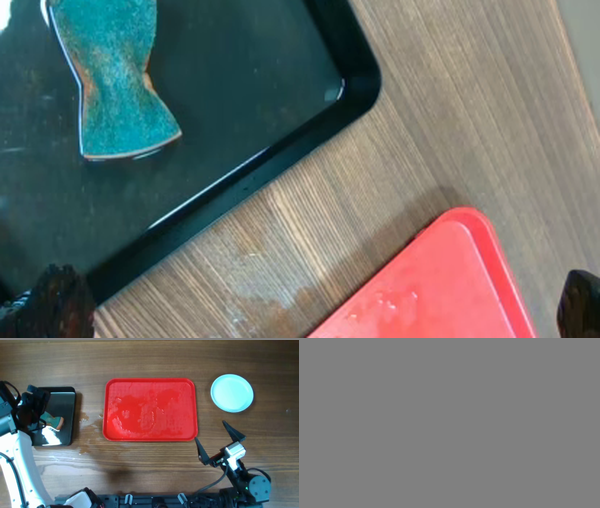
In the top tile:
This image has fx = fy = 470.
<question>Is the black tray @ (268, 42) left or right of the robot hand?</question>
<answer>left</answer>
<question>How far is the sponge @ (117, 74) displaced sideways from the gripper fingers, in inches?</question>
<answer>left by 4.4 inches</answer>
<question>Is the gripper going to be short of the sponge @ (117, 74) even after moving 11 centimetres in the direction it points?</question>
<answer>yes</answer>
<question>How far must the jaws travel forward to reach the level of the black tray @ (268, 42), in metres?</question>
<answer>approximately 0.254 metres</answer>
